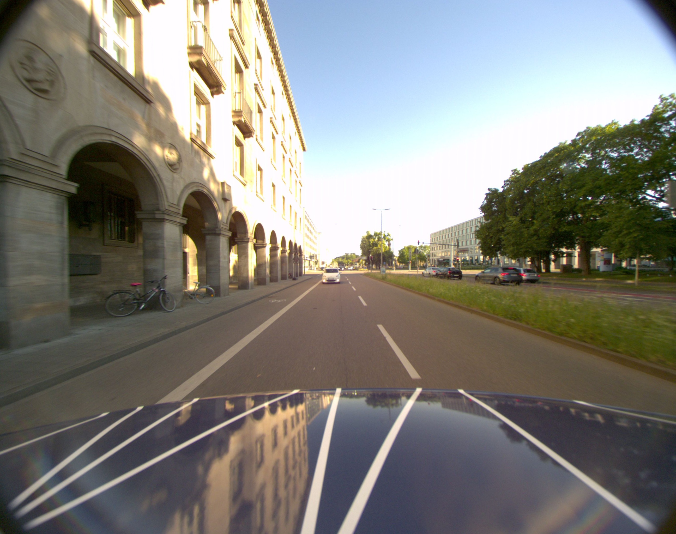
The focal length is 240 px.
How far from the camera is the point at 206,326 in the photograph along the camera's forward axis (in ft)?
22.8

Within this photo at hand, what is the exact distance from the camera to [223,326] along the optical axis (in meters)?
7.05

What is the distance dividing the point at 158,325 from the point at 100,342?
1.50 m

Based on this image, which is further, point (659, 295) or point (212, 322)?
point (659, 295)

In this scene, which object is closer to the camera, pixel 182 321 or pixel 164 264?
pixel 182 321

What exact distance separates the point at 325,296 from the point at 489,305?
791cm

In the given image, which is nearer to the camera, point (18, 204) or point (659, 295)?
point (18, 204)

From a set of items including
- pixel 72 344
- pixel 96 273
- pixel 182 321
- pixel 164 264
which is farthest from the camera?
pixel 96 273

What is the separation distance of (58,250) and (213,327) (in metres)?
3.59

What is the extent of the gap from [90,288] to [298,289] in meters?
10.8

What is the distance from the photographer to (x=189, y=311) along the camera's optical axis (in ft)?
27.9

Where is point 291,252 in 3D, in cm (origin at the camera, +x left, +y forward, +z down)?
(596, 2942, -215)

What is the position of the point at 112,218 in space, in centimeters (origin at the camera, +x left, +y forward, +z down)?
(1106, 1158, -247)

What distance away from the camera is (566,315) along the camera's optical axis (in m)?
5.33

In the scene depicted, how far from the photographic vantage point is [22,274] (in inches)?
168

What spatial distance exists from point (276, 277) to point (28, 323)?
17.8 m

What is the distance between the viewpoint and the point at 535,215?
1246 inches

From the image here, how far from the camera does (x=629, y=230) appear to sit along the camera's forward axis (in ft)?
54.7

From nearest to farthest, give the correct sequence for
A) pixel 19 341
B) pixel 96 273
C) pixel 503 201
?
pixel 19 341
pixel 96 273
pixel 503 201

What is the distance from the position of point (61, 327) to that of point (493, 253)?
43.0 m

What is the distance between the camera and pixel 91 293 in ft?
28.8

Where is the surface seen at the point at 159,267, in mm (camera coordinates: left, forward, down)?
(5795, 7651, -60)

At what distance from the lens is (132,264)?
1051 centimetres
